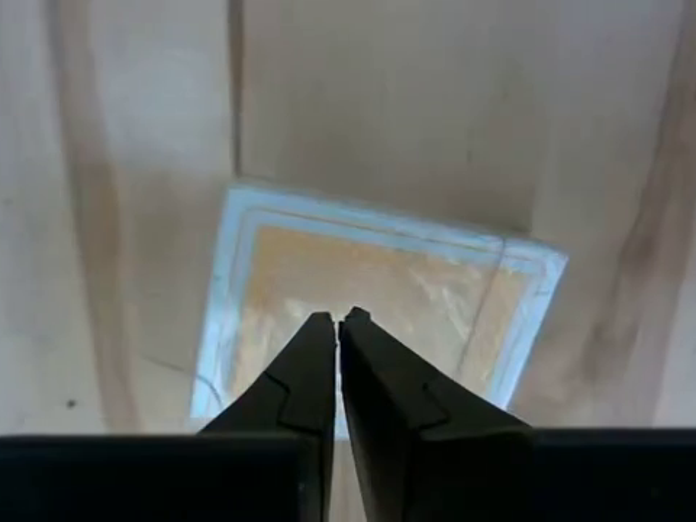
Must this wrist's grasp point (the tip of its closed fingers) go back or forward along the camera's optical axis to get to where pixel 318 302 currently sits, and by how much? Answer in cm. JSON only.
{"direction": "forward", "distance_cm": 2.7}

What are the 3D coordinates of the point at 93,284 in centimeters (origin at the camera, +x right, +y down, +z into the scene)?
(-7.4, 0.7, 13.0)

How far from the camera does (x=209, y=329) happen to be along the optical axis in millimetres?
137

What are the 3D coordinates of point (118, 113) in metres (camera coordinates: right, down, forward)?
(-0.060, -0.038, 0.118)

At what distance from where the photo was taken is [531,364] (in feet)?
0.547

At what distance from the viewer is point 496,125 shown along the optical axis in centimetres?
13.8

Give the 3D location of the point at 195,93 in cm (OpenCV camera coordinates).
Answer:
(-4.0, -4.4, 12.0)

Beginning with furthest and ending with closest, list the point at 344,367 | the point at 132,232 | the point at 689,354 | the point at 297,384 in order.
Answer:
the point at 689,354 > the point at 132,232 > the point at 344,367 > the point at 297,384

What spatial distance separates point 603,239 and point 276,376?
126 mm

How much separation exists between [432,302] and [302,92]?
69 millimetres

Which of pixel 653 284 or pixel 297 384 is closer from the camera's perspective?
pixel 297 384

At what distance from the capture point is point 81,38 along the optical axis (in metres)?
0.111

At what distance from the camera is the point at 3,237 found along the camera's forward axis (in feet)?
0.398

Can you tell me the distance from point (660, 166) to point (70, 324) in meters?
0.184

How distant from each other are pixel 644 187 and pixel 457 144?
2.46 inches

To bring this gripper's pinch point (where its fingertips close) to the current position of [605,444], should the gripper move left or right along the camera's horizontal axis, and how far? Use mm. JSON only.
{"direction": "right", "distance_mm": 20}

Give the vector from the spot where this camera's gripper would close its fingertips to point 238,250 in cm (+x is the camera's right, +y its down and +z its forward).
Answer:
(-3.0, -2.1, 2.0)

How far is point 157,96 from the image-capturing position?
118mm

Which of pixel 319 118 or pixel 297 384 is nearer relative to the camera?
pixel 297 384

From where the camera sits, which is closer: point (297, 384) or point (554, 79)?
point (297, 384)

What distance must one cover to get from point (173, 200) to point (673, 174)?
15.0 centimetres

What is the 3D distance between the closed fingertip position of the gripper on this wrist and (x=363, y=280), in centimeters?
3.0

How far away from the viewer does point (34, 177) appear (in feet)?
0.388

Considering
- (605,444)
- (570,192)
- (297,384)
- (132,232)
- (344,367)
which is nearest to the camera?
(605,444)

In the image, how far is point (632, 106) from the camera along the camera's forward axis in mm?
144

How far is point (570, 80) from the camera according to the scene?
0.453 ft

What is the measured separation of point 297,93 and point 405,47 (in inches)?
1.21
